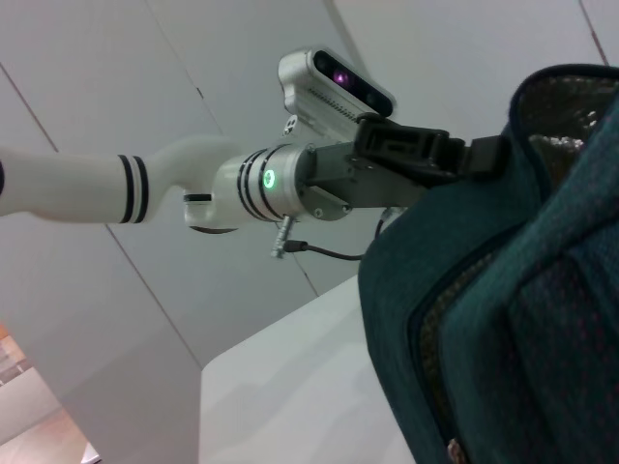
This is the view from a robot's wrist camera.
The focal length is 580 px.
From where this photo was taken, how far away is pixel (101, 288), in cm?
142.3 cm

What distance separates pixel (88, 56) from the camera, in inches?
52.8 in

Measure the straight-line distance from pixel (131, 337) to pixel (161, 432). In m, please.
0.264 m

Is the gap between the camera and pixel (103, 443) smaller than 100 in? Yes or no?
Yes

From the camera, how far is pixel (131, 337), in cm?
145.1 cm

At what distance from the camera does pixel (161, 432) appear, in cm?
150.7 cm

